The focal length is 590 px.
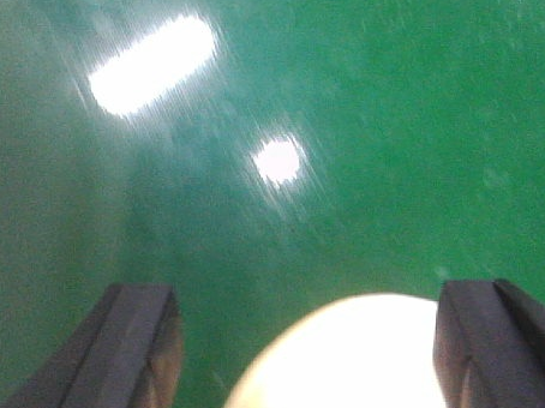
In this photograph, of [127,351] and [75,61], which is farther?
[75,61]

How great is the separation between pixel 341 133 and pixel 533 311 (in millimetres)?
135

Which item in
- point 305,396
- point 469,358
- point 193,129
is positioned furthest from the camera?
point 193,129

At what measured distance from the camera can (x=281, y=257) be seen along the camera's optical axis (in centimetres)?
21.1

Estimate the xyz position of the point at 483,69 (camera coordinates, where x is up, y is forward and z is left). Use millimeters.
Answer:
(52, 223, -81)

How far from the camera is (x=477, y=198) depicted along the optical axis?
0.209 m

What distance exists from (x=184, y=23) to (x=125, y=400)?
188mm

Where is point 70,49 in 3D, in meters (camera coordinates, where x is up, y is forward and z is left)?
(0.063, 0.243, 0.082)

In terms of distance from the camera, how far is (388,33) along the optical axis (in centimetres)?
23.2

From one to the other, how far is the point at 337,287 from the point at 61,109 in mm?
126

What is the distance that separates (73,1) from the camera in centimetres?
25.0

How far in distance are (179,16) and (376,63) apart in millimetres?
83

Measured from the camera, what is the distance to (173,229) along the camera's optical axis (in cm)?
21.7

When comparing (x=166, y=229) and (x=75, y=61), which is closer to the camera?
(x=166, y=229)

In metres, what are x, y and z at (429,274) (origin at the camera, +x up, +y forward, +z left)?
(-0.024, 0.203, -0.054)

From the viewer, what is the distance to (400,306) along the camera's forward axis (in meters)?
0.214

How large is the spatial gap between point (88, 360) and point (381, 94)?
0.162 m

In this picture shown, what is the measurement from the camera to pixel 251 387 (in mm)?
204

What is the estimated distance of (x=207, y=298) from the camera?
209 millimetres

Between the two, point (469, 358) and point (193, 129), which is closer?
point (469, 358)

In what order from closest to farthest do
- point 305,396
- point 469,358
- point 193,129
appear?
1. point 469,358
2. point 305,396
3. point 193,129

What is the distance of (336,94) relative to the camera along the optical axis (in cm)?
22.6

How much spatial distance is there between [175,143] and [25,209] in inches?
2.29
